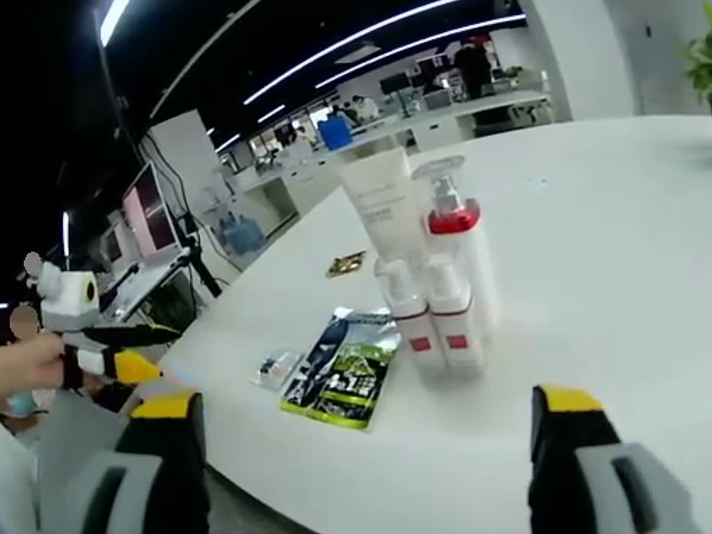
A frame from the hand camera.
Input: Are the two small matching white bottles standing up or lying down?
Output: Standing up
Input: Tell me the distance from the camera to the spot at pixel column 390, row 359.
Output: Roughly 28.2 cm.
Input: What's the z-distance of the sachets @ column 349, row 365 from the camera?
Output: Looks like 29.5 cm.
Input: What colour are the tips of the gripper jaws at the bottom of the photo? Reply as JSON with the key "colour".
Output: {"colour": "yellow"}
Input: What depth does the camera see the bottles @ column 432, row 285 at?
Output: The camera is 18.9 cm from the bottles @ column 432, row 285.
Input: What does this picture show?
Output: A white table in an office holds a group of white bottles and a tube, a green and dark packet and a few small items, with gripper jaws with yellow tips in the foreground.
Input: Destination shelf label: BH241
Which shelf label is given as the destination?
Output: The destination shelf label is BH241.
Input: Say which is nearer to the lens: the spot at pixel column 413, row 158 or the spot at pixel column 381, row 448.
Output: The spot at pixel column 381, row 448.
